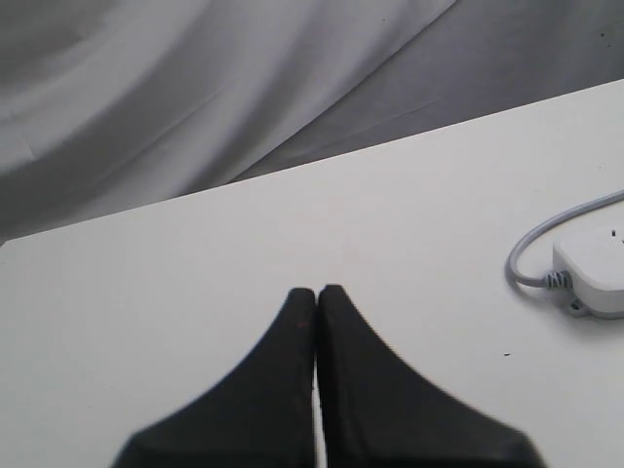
camera depth of pixel (177, 215) (cm)	65.5
pixel (274, 17) vs pixel (518, 213) farther	pixel (274, 17)
pixel (620, 216) camera range (cm)	41.0
camera depth of pixel (170, 218) (cm)	65.3
pixel (571, 452) vs pixel (69, 22) nearer	pixel (571, 452)
dist pixel (170, 218) to pixel (571, 452) (cm)	52.7
est. distance pixel (620, 216) to pixel (177, 215) (cm)	50.6
